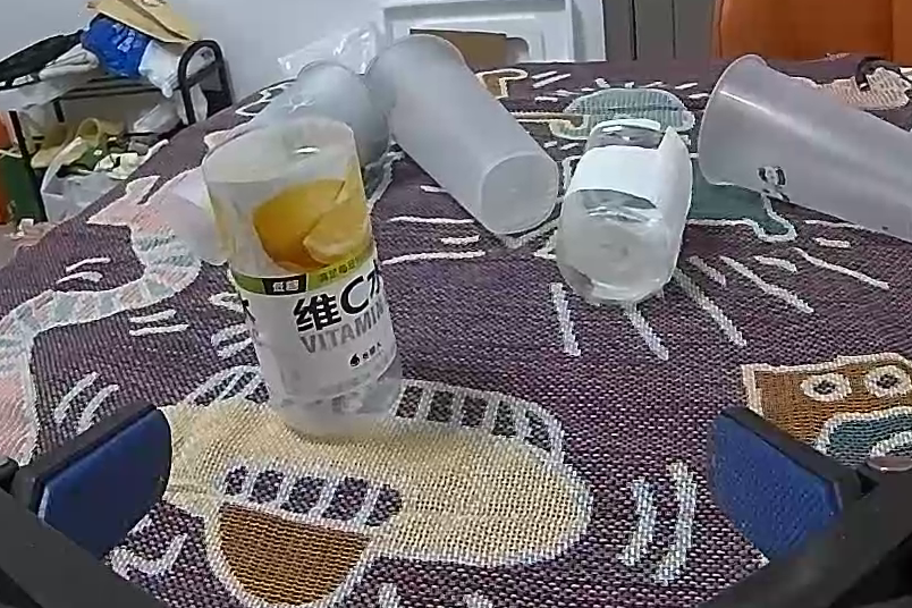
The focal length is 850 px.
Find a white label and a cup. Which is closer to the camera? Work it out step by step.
White label: at (322, 327), depth ~ 32.0 cm
Cup: at (448, 121), depth ~ 52.0 cm
Comparison: 32.0 < 52.0
Closer to the camera: white label
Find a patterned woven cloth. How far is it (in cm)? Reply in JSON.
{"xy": [530, 496], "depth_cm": 30.4}
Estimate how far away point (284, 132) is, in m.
0.334
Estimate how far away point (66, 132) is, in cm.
222.1
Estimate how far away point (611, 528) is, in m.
0.283
